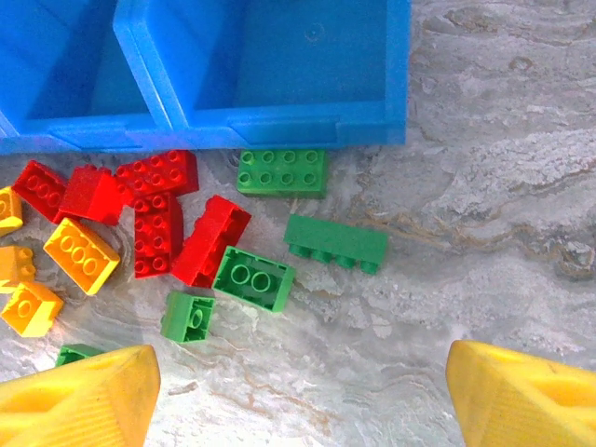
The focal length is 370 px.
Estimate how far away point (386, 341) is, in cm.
23.4
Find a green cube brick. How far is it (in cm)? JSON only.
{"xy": [71, 353], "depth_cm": 26.7}
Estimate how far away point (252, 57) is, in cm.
30.9
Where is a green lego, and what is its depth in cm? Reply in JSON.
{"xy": [326, 241], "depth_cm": 22.7}
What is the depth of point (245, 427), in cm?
24.4
